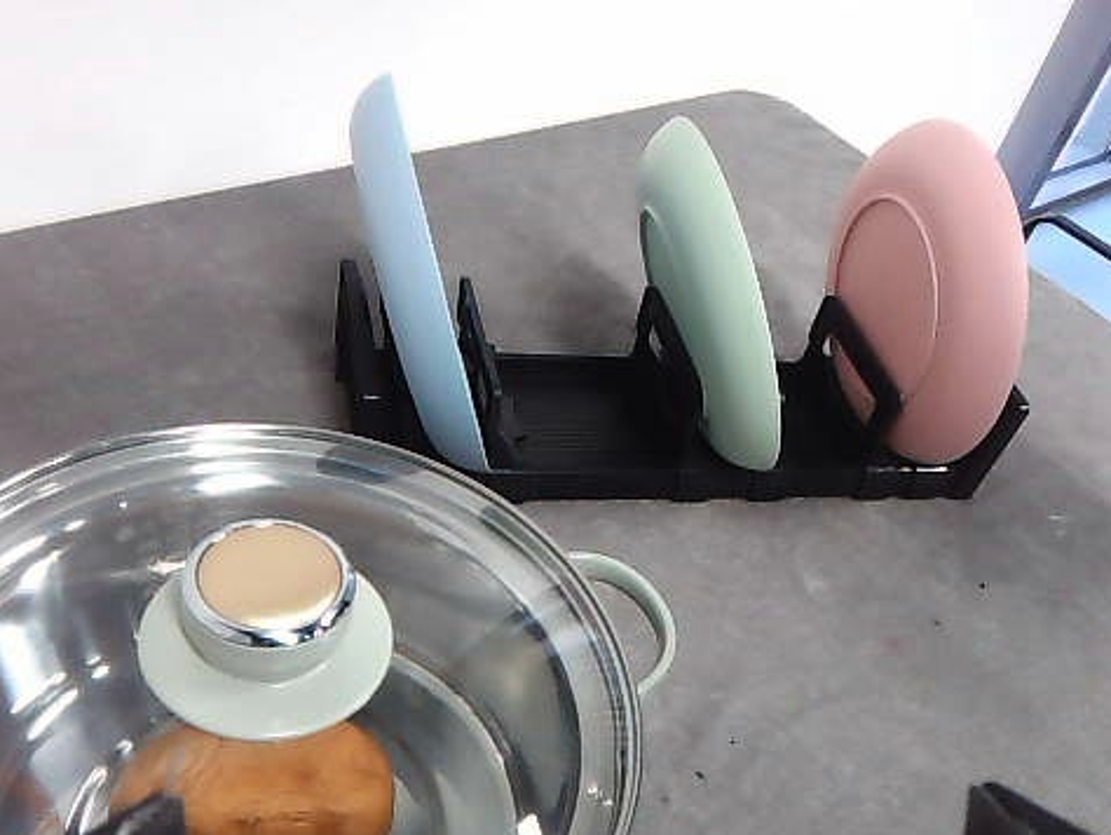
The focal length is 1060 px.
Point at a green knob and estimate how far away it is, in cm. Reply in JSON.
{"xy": [266, 615], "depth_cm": 28.7}
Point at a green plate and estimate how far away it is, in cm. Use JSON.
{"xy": [713, 294], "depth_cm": 53.8}
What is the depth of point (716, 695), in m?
0.552
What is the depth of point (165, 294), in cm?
67.0
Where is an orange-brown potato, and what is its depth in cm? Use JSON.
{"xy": [256, 803], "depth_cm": 35.5}
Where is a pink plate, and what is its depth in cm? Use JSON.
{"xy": [931, 282], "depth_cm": 58.1}
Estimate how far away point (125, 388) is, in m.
0.608
